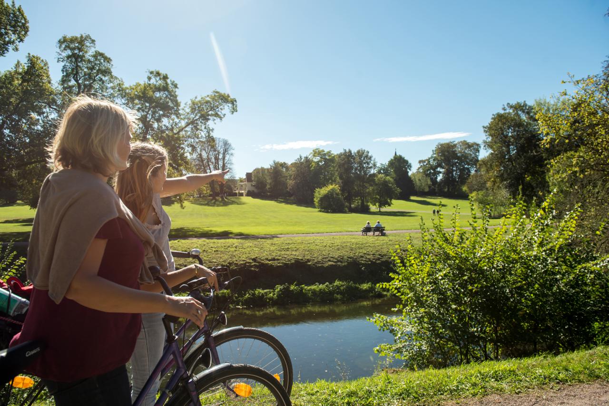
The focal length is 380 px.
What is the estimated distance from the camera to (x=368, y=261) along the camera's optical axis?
62.5 feet

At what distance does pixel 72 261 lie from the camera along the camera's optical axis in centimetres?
148

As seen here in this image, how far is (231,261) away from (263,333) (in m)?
14.3

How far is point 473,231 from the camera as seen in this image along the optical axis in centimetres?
695

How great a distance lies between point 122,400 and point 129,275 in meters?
0.57

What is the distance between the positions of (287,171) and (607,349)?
7359cm

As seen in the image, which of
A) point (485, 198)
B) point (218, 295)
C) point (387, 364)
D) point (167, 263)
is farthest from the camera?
point (485, 198)

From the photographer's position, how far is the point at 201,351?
2623mm

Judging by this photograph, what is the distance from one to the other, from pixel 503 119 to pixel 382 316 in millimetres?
38726

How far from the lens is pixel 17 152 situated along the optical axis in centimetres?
2211

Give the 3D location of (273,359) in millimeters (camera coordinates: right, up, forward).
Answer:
(-242, -1234, 3027)

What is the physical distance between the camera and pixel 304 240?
22.6 m

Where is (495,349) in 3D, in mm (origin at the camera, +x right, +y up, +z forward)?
(3253, -2491, 6547)

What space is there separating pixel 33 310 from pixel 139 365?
101cm

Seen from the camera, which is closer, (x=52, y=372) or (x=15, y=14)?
(x=52, y=372)

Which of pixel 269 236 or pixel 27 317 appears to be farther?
pixel 269 236

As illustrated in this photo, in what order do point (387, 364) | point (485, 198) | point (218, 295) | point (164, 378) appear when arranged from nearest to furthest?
point (164, 378), point (387, 364), point (218, 295), point (485, 198)

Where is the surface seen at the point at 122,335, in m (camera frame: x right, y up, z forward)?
(-0.80, -0.59, 1.71)

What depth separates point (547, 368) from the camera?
3945mm

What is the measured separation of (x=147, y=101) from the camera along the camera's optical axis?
27953mm

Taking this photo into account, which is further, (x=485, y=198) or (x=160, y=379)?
(x=485, y=198)

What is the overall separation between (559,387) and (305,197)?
2602 inches

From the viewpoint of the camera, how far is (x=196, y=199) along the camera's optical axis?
209 feet
